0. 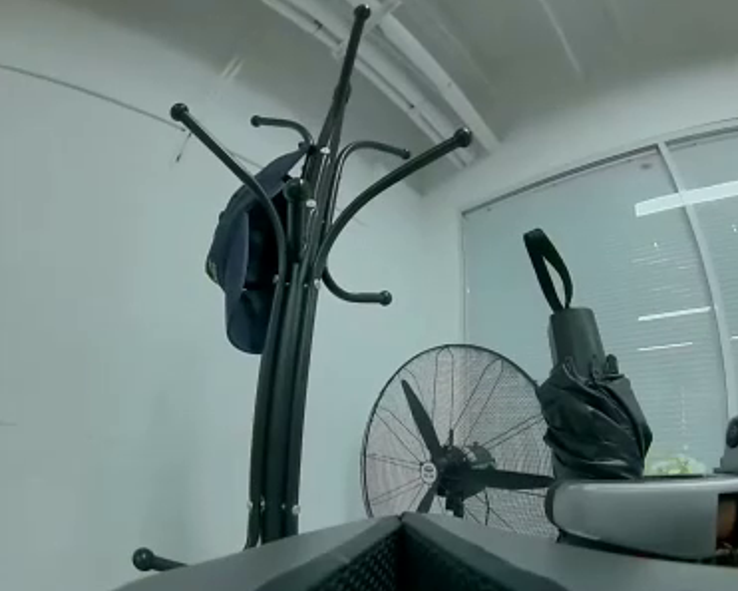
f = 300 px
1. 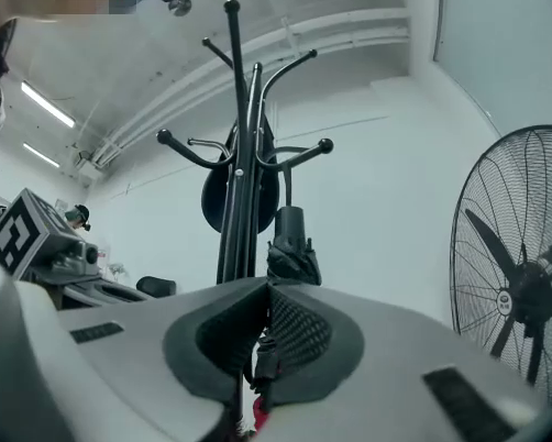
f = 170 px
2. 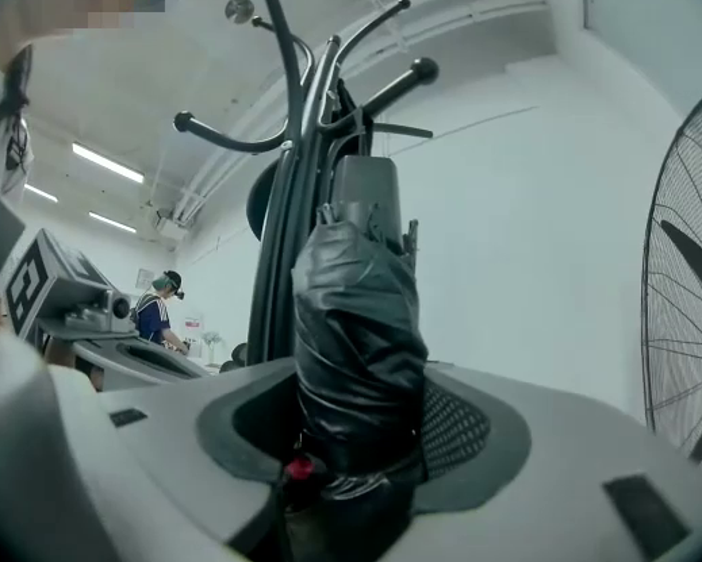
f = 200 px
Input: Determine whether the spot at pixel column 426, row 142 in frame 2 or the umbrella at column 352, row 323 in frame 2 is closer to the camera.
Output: umbrella at column 352, row 323 in frame 2
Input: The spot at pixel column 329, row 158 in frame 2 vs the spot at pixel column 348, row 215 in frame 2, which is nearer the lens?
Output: spot at pixel column 348, row 215 in frame 2
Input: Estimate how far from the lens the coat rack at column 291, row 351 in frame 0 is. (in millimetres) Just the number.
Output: 318
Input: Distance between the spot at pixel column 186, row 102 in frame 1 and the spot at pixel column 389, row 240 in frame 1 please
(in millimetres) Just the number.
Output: 2153
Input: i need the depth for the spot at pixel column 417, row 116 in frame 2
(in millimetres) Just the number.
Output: 1032
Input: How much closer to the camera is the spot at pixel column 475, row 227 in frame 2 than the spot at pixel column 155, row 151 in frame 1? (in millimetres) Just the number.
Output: 1269
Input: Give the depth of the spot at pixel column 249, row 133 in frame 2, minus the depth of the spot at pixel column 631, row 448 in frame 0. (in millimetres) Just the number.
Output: 1376
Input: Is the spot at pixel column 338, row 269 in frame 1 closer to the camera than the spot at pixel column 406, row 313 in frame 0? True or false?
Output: true
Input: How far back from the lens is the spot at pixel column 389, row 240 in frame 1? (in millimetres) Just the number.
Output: 797
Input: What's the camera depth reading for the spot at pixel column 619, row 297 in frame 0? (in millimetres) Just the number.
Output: 1010
